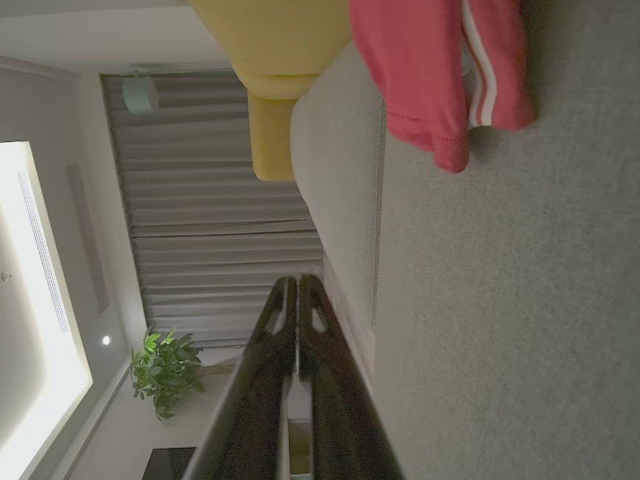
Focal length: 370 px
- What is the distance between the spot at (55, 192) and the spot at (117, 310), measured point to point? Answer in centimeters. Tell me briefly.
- Estimated: 151.6cm.
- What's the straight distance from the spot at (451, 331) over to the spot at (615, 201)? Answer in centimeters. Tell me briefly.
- Around 12.5cm, point to point.
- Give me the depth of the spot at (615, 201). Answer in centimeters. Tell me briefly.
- Close to 12.6cm.
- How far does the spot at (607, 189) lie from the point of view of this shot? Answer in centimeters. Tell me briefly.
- Roughly 12.8cm from the viewpoint.
